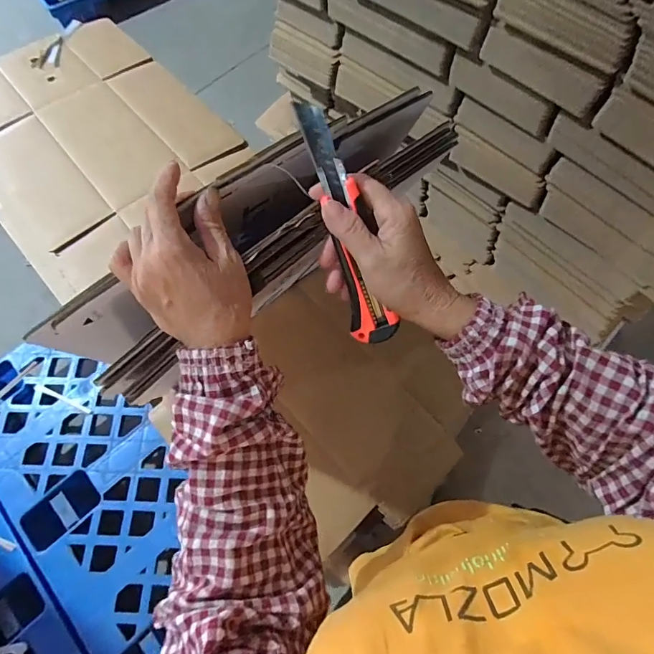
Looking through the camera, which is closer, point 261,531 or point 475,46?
point 261,531

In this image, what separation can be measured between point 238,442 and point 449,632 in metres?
0.160

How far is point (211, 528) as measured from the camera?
288mm

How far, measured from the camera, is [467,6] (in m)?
0.758

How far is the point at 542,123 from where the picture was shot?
2.672 feet

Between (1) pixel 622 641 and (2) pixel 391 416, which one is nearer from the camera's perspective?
(1) pixel 622 641

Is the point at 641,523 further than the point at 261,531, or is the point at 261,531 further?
the point at 261,531

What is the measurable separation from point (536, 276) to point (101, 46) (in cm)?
118.9

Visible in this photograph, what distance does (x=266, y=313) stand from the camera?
70.1cm

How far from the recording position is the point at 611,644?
0.169m

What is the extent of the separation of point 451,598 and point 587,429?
0.147m

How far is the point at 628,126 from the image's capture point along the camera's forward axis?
70.4 cm

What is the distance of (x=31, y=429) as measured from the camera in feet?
3.997

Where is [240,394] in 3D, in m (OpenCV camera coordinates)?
(-0.061, 0.048, 0.296)

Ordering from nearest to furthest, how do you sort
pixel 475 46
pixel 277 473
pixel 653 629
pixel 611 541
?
pixel 653 629 → pixel 611 541 → pixel 277 473 → pixel 475 46

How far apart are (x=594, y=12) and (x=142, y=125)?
0.801 metres

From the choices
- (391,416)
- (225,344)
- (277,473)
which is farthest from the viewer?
(391,416)

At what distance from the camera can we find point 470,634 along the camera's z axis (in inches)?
7.84

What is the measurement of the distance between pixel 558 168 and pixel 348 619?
36.22 inches

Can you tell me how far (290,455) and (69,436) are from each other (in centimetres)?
113.4

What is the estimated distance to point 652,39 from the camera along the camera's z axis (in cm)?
61.3

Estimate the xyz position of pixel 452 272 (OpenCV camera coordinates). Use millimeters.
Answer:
(398, -171, 1320)

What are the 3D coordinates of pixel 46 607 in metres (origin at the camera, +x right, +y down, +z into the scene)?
(-0.691, 0.693, 1.032)
